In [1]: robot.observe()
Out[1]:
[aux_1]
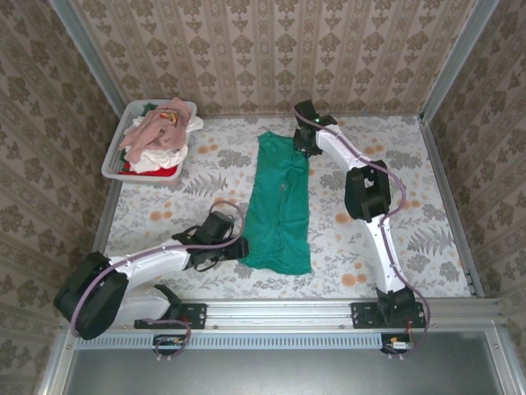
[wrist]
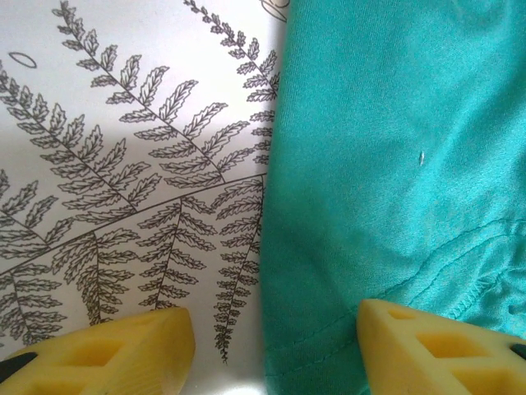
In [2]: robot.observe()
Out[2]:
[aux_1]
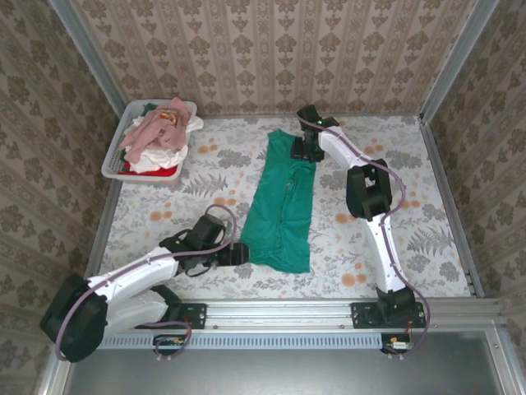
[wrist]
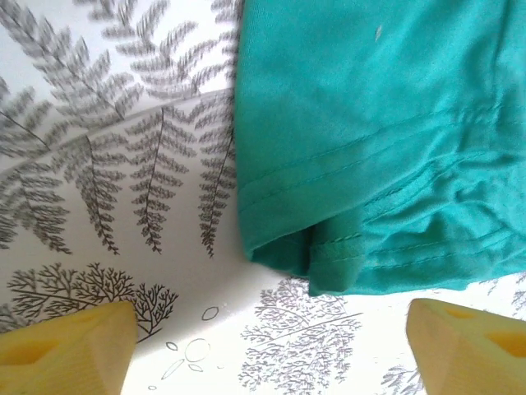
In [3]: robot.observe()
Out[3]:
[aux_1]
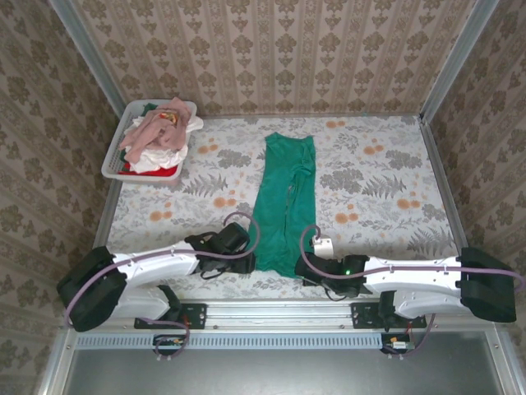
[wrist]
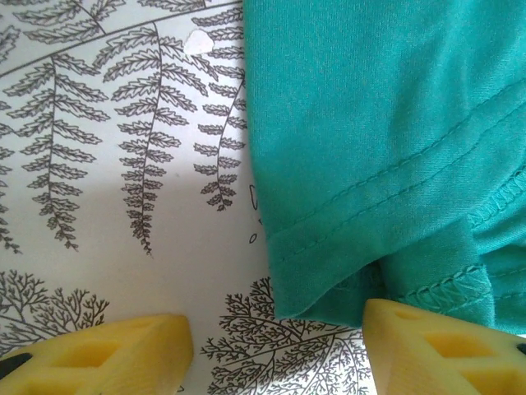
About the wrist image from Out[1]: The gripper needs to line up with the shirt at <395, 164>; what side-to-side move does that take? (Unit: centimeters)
About 4 centimetres to the right, I think.
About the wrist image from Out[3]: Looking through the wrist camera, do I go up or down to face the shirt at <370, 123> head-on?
Go up to aim at the shirt at <370, 123>.
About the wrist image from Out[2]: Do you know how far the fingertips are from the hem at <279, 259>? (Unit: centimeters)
I'd put it at 3 centimetres.
